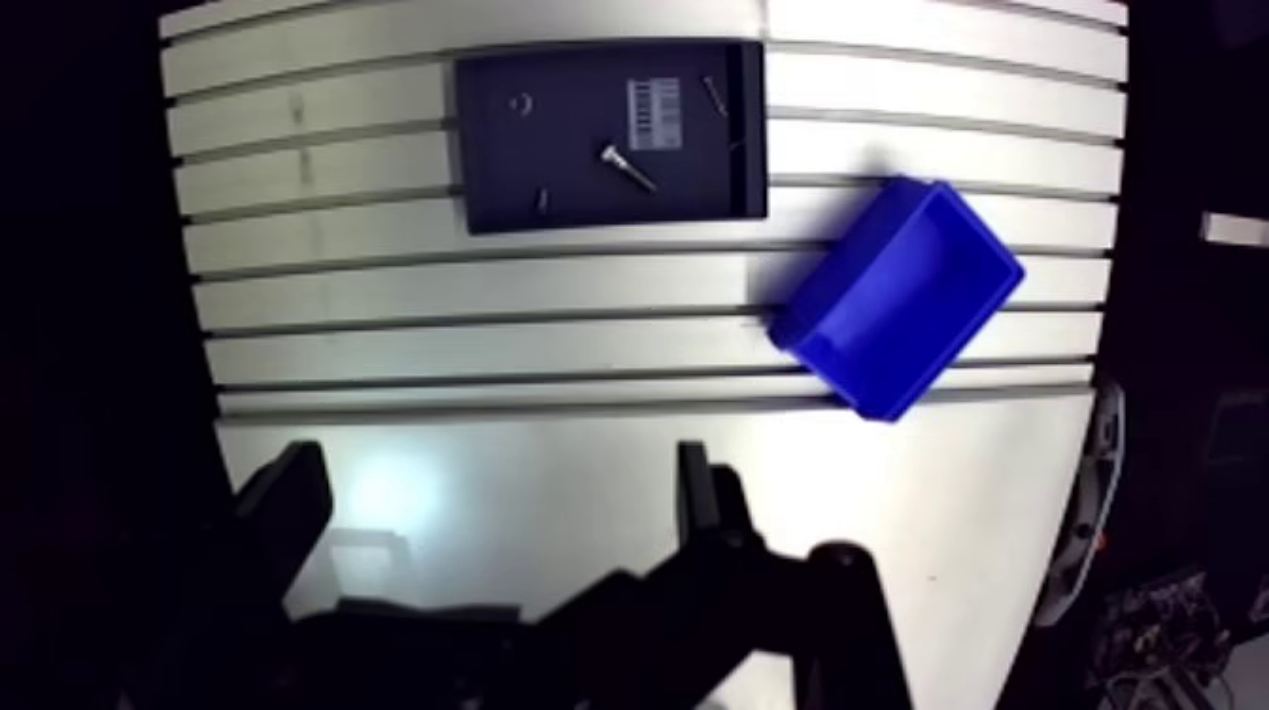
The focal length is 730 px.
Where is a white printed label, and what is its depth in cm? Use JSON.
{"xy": [654, 110], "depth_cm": 48.2}
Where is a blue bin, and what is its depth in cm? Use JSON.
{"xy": [918, 274], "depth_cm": 53.5}
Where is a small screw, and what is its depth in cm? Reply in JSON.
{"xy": [610, 153], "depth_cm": 47.8}
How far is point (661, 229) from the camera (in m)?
0.524
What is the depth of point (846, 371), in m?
0.546
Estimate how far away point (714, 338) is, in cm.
55.4
